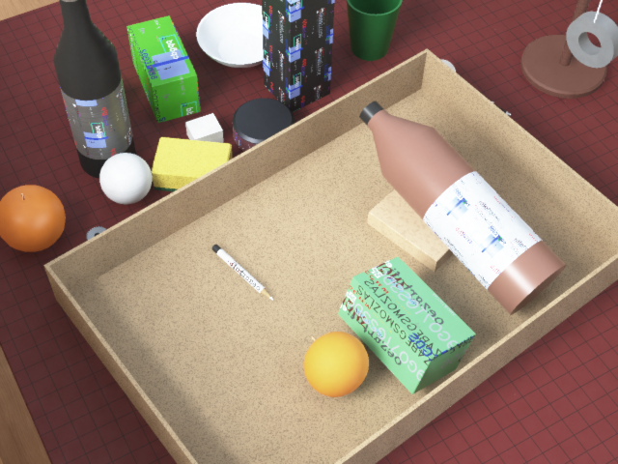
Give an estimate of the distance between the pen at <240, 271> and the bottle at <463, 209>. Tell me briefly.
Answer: Just about 0.28m.
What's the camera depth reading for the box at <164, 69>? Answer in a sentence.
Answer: I'd estimate 1.33m.
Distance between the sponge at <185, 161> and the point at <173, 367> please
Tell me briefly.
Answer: roughly 0.29m
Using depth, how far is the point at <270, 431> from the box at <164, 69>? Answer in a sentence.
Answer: That's roughly 0.53m.
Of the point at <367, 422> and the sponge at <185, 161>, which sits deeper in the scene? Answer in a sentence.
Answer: The sponge at <185, 161> is more distant.
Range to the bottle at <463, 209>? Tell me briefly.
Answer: About 1.15m.
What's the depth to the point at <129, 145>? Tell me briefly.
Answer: Somewhere near 1.29m.
